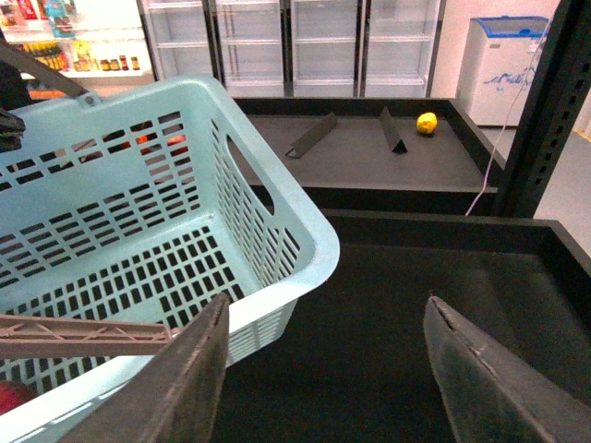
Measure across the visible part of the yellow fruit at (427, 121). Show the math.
True span ≈ 7.2 cm
Edges: (427, 112), (427, 136)
Span in pixels = 136 − 112 = 24 px
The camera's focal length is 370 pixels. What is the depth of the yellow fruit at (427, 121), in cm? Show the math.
Depth = focal length × true span / span in pixels = 370 × 7.2 / 24 = 111.0 cm
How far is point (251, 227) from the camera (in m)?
0.378
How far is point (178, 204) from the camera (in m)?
0.490
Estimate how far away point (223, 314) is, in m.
0.094
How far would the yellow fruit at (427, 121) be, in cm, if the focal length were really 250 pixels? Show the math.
Depth = focal length × true span / span in pixels = 250 × 7.2 / 24 = 75.0 cm
